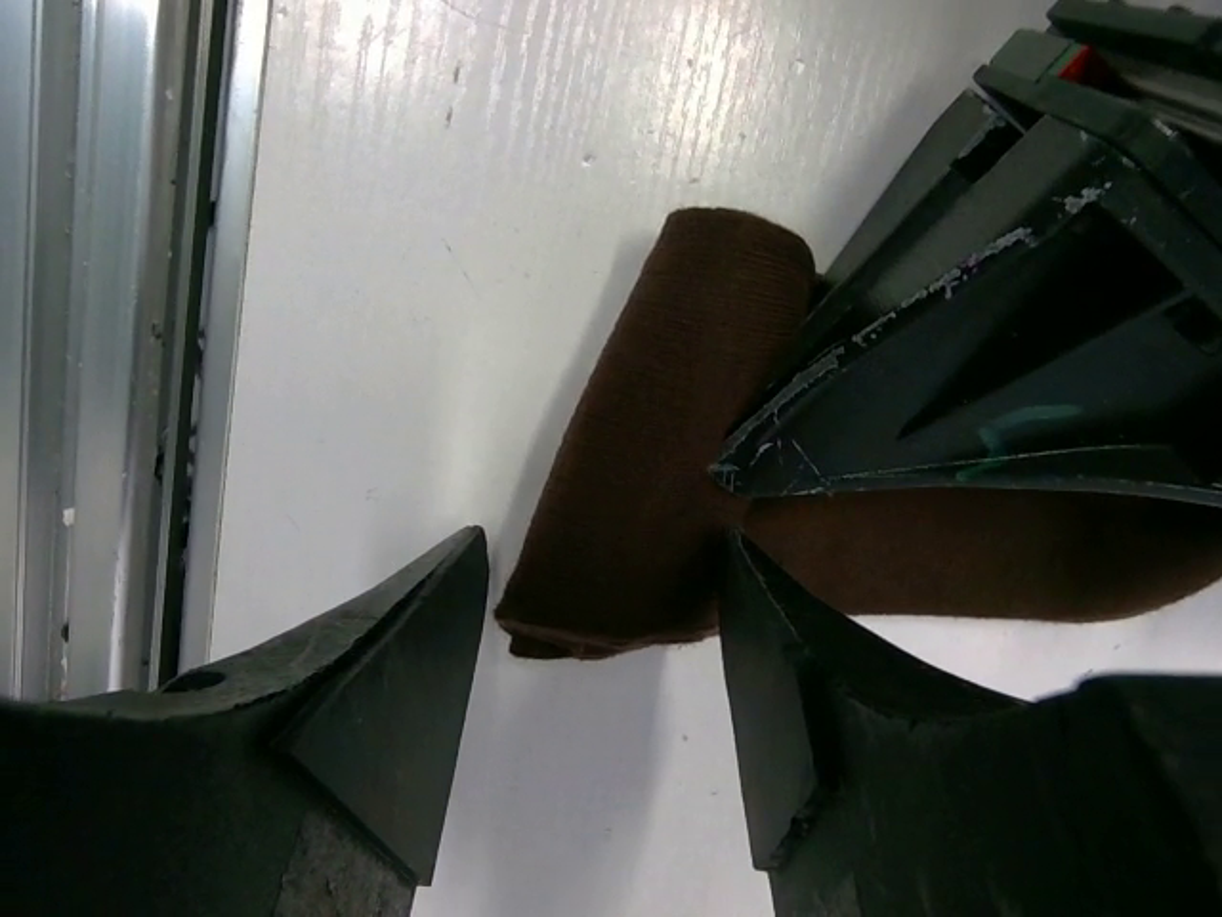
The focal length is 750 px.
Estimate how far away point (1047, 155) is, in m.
0.10
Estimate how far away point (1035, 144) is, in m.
0.10
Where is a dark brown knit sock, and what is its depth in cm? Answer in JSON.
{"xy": [613, 577], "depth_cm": 15.0}
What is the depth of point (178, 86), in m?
0.13
